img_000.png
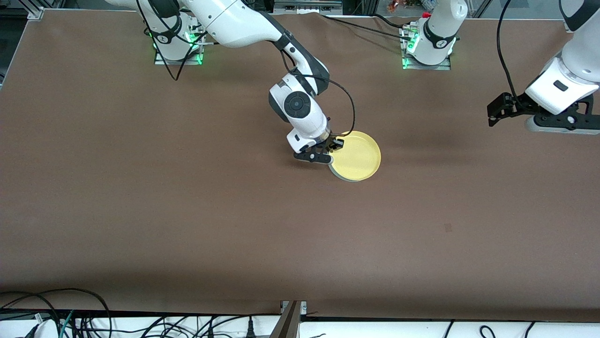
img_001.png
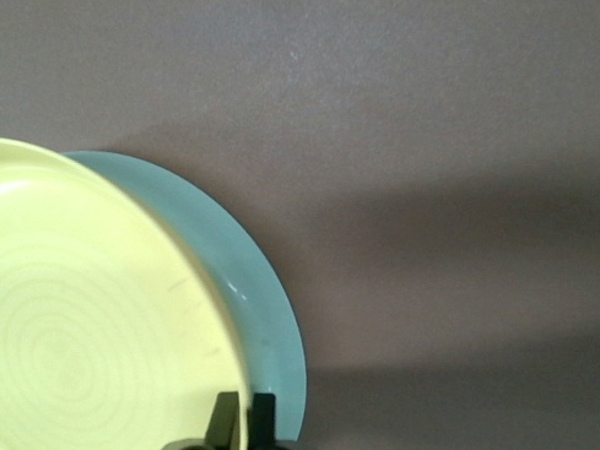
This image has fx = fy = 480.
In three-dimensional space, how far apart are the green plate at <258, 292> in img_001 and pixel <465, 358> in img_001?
approximately 7.8 centimetres
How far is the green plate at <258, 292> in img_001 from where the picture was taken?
approximately 18.1 centimetres
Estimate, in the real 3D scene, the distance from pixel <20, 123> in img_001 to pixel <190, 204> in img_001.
approximately 8.6 centimetres
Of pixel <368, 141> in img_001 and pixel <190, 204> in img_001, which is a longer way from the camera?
pixel <190, 204> in img_001
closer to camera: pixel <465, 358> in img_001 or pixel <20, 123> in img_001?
pixel <465, 358> in img_001
